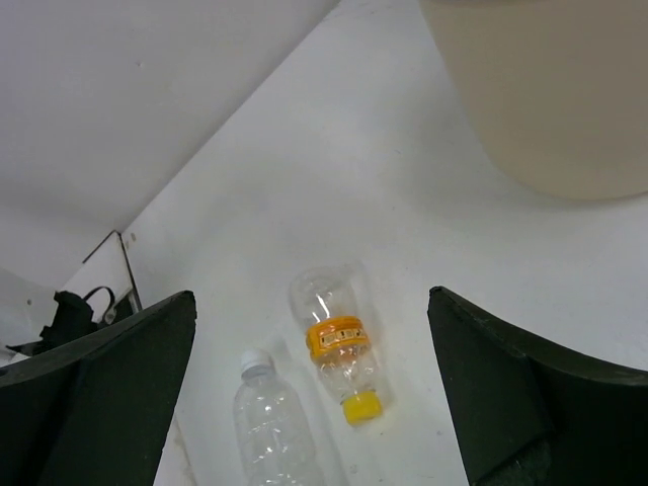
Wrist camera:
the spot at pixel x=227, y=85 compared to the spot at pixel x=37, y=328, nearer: the spot at pixel x=37, y=328
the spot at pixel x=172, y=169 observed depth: 31 inches
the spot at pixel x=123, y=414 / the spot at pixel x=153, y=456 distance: 1 inch
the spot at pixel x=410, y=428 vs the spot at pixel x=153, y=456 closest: the spot at pixel x=153, y=456
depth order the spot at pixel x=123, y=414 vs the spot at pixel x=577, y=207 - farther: the spot at pixel x=577, y=207
